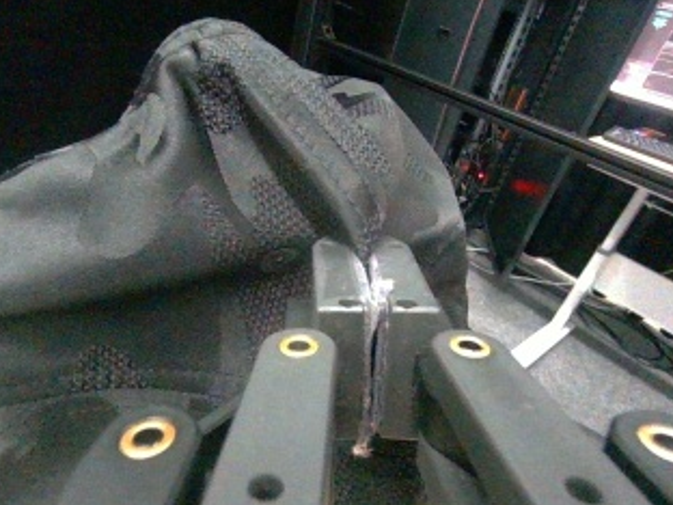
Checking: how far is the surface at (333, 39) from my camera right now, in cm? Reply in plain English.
Seen from the camera, the surface at (333, 39) lies at a depth of 145.3 cm.
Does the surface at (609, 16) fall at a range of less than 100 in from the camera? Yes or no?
yes
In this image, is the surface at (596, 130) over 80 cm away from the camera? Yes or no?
yes
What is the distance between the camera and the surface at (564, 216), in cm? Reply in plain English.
From the viewpoint of this photo, the surface at (564, 216) is 209.0 cm away.
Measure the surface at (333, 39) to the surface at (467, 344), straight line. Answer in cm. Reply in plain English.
The distance from the surface at (333, 39) to the surface at (467, 344) is 153.2 cm.
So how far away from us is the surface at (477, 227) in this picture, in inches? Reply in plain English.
From the lens, the surface at (477, 227) is about 91.6 in away.
